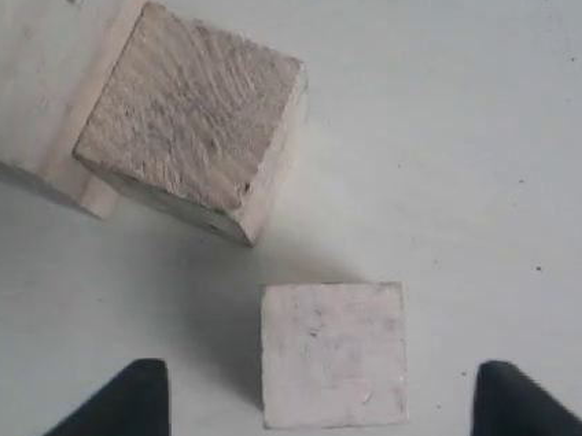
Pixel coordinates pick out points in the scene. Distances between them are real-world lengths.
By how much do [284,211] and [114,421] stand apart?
145mm

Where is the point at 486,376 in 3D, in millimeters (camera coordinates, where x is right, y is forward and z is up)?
(32, 110, -26)

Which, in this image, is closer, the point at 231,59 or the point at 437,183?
the point at 231,59

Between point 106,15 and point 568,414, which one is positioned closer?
point 568,414

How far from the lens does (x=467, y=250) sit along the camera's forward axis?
230mm

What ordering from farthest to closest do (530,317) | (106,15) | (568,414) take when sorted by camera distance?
1. (530,317)
2. (106,15)
3. (568,414)

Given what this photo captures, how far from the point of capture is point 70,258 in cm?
23.4

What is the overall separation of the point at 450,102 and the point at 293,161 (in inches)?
2.38

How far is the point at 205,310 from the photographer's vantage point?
0.751ft

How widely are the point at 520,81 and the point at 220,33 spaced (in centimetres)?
11.5

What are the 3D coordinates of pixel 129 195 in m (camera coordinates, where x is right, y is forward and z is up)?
(-0.054, 0.228, 0.008)

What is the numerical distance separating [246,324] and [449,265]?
72mm

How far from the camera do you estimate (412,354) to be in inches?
8.81

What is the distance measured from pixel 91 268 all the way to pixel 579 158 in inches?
6.82

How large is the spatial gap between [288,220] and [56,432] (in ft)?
0.486

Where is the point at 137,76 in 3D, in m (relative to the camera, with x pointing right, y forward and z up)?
(-0.042, 0.187, 0.039)

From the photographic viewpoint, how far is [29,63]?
0.591ft

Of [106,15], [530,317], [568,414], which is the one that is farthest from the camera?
[530,317]

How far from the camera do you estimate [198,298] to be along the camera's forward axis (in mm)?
230

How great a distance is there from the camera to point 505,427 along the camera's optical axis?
0.331ft

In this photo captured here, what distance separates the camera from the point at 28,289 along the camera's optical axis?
0.232 meters

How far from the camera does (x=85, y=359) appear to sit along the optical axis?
0.228 meters

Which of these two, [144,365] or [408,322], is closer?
[144,365]
